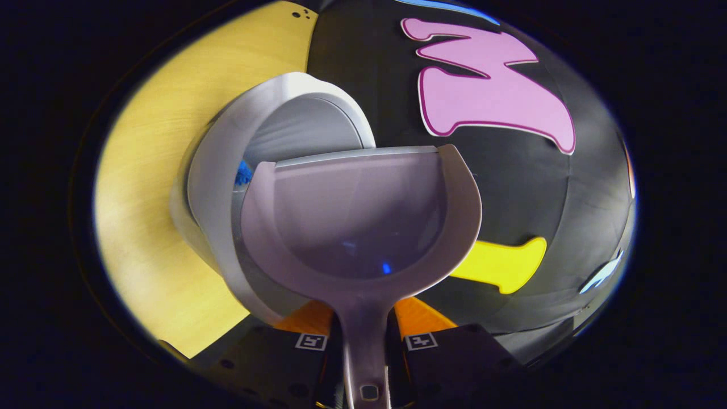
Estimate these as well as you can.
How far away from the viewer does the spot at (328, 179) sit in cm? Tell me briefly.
Looks like 17.5 centimeters.

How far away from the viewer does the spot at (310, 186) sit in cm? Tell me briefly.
Looks like 17.5 centimeters.

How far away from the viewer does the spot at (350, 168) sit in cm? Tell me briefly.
Looks like 17.4 centimeters.

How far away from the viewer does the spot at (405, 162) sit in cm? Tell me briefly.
Looks like 17.4 centimeters.

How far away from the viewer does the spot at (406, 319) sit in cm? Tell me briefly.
Looks like 8.7 centimeters.

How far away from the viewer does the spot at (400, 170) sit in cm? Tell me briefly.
Looks like 17.3 centimeters.

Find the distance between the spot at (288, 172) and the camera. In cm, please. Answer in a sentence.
It's about 17.8 centimeters away.

